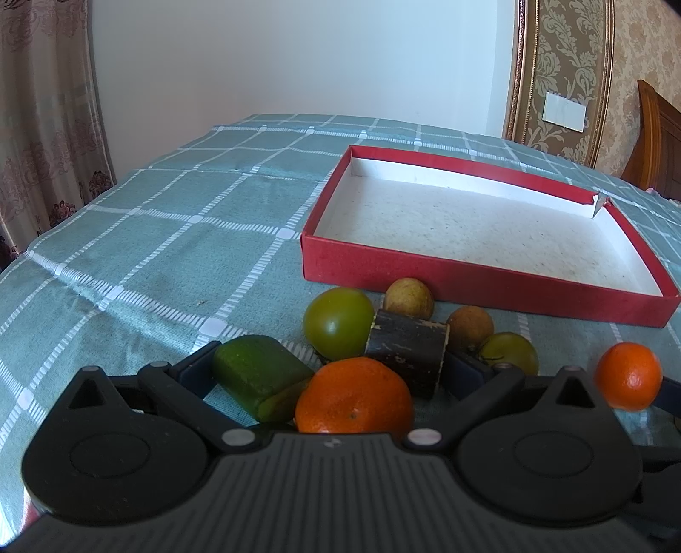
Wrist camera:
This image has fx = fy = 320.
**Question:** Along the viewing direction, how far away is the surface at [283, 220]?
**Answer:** 0.268 metres

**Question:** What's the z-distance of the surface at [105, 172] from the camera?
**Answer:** 0.831 metres

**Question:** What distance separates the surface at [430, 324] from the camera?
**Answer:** 0.134 metres

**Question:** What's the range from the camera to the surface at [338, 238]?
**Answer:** 0.237 metres

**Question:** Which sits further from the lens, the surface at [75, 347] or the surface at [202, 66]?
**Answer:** the surface at [202, 66]

